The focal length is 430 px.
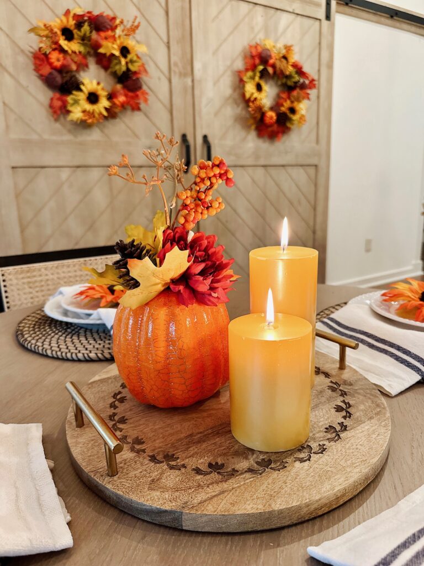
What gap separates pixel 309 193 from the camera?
10.9ft

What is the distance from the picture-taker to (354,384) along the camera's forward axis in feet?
1.94

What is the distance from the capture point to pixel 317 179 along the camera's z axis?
10.9ft

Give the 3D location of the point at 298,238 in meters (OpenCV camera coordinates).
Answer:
(0.67, -0.34, 3.33)

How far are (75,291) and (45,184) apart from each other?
1.56 m

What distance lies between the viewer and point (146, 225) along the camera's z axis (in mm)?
2691

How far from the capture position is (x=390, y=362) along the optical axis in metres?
0.68

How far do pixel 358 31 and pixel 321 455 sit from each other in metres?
3.79

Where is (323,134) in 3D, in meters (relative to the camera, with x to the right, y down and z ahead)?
(0.85, -1.13, 3.27)

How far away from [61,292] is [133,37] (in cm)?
200

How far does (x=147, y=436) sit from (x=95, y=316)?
1.44 ft

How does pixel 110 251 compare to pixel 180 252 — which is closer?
pixel 180 252

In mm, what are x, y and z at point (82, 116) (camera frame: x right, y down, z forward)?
(-684, -877, 2275)

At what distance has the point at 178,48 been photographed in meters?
2.56

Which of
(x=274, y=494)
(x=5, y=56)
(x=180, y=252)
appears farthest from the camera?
(x=5, y=56)

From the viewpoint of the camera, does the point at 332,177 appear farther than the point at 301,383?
Yes

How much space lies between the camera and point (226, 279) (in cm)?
55

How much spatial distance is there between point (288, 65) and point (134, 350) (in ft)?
9.34

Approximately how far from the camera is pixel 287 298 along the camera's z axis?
0.54 m

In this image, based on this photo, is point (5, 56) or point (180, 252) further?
point (5, 56)

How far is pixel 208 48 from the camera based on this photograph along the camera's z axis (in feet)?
8.71

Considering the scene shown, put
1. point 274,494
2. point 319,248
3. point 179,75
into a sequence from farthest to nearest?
point 319,248 → point 179,75 → point 274,494

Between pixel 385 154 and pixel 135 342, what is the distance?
153 inches
